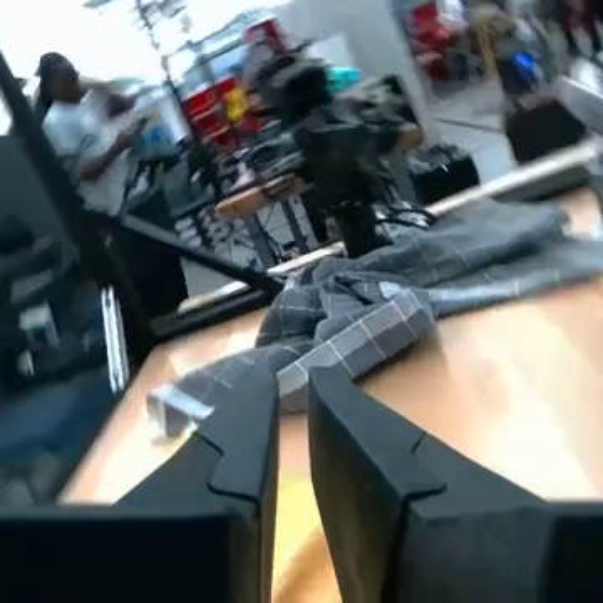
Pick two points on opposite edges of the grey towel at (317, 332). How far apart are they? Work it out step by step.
Actual size ≈ 45.3 cm
Endpoints: (157, 406), (567, 219)
Size in pixels = √((567 - 157)² + (406 - 219)²) = 451 px
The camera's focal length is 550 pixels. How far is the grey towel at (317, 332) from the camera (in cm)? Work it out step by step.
Distance = focal length · actual size / size in pixels = 550 · 45.3 / 451 = 55.2 cm
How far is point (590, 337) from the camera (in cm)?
38.8
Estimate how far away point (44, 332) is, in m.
0.833
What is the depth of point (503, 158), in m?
3.419
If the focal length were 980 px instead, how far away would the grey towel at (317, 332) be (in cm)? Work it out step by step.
Distance = focal length · actual size / size in pixels = 980 · 45.3 / 451 = 98.4 cm
